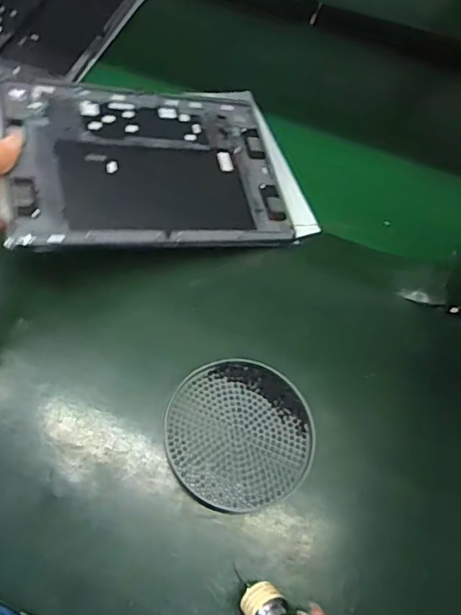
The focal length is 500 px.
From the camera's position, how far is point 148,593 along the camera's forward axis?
0.353 meters

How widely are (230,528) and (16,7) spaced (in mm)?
638

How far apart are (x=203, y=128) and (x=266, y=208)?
0.335 ft

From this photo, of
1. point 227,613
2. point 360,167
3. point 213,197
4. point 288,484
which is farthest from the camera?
point 360,167

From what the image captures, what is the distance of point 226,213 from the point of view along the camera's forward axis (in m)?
0.469

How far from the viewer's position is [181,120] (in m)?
0.491

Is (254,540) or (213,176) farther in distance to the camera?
(213,176)

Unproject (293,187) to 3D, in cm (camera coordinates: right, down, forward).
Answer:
(5.9, -11.8, 50.8)

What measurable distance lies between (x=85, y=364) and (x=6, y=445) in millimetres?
92

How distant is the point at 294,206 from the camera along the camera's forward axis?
0.495 metres

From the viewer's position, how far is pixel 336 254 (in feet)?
1.578

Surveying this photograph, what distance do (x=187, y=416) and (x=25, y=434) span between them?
13.1cm

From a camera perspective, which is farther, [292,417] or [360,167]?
[360,167]

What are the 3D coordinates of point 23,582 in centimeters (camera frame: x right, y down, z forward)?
(-14.8, 19.6, 34.1)

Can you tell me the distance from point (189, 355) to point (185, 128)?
0.219m

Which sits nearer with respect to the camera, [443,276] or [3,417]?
[3,417]

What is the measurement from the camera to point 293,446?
15.82 inches

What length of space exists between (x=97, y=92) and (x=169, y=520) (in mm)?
379

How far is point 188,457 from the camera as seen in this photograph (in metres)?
0.387

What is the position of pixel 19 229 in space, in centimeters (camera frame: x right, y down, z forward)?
(-16.1, -5.9, 36.2)

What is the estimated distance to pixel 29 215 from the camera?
37.1 cm

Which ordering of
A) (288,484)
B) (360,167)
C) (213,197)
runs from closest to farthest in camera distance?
(288,484), (213,197), (360,167)

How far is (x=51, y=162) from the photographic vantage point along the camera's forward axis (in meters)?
0.398
